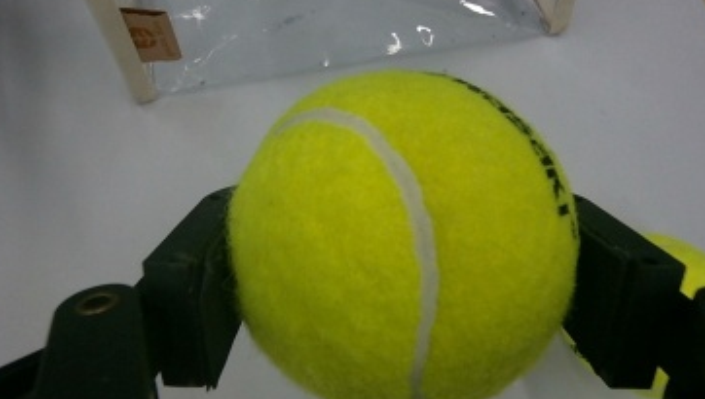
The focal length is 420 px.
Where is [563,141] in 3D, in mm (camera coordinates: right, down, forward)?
(118, -33, 234)

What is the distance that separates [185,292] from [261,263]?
12 mm

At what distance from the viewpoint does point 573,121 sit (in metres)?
0.24

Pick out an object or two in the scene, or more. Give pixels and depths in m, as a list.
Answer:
- bag (333, 14): 0.244 m
- ball (402, 242): 0.060 m

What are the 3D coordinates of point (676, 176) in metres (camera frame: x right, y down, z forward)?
(0.182, -0.013, 0.234)

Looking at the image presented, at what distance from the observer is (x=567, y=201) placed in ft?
0.23

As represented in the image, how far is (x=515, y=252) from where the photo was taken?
0.06 metres

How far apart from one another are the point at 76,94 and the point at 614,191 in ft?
0.95

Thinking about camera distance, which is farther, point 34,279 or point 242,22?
point 242,22

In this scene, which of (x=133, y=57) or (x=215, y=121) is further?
(x=215, y=121)

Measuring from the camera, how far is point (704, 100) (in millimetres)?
251

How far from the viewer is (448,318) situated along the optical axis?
0.201ft

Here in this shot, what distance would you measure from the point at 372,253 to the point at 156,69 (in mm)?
210

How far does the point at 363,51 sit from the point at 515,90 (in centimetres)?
9.0

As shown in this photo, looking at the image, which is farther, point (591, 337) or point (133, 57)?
point (133, 57)

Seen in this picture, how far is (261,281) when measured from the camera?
0.230 feet

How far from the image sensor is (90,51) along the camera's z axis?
22.4cm

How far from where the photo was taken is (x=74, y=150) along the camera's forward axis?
0.683 feet
